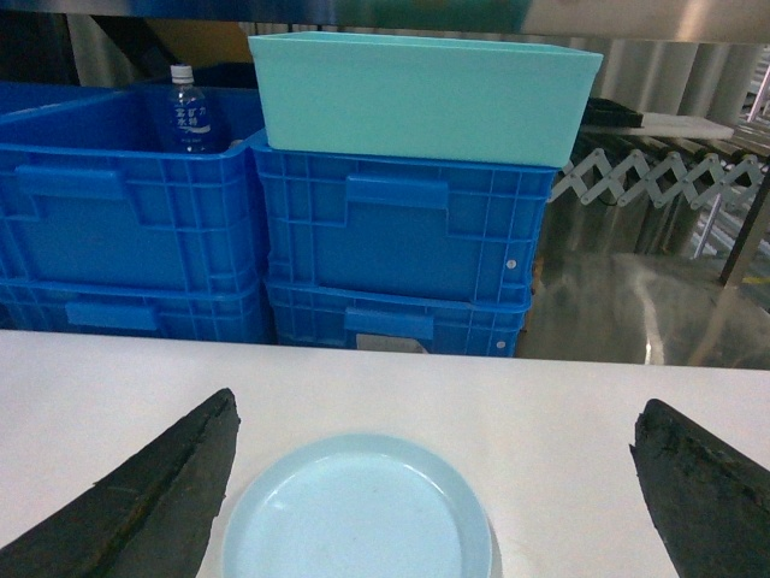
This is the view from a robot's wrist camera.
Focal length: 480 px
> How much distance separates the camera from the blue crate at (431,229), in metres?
0.519 metres
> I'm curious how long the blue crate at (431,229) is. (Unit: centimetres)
29.4 centimetres
